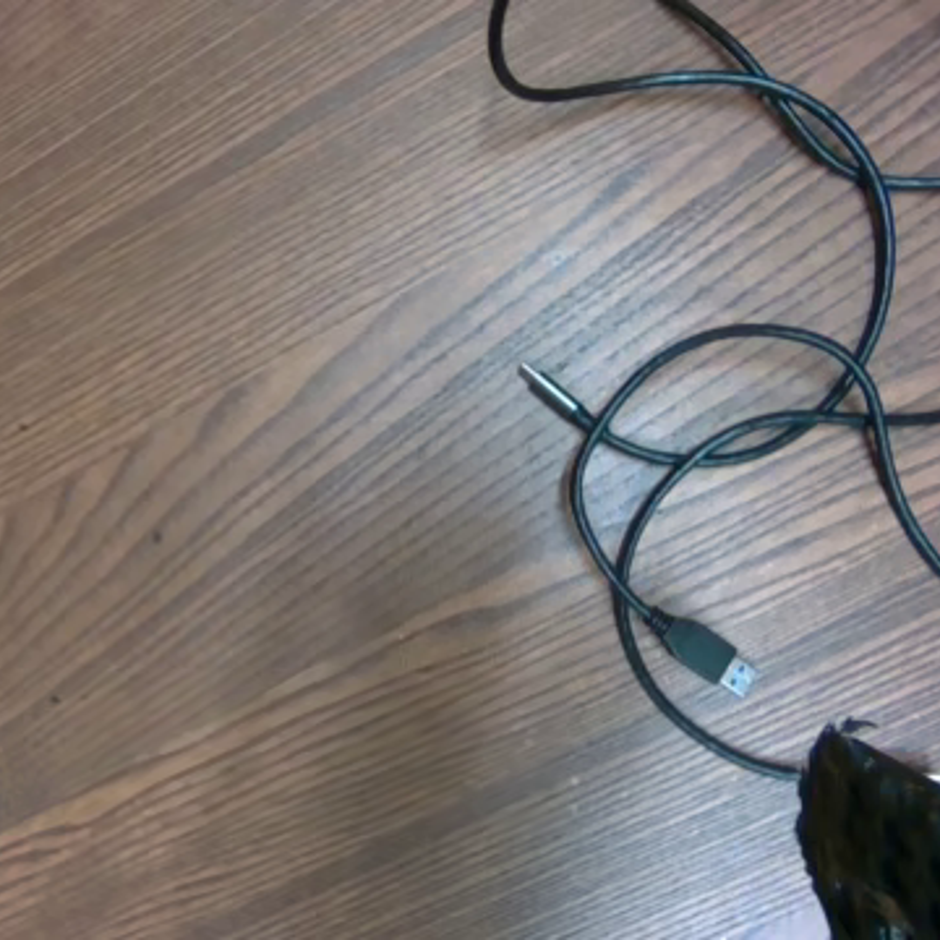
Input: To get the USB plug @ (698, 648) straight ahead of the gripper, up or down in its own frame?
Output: down
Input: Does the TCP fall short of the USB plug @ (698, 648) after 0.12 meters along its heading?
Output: yes
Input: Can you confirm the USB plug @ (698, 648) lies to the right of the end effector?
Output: yes
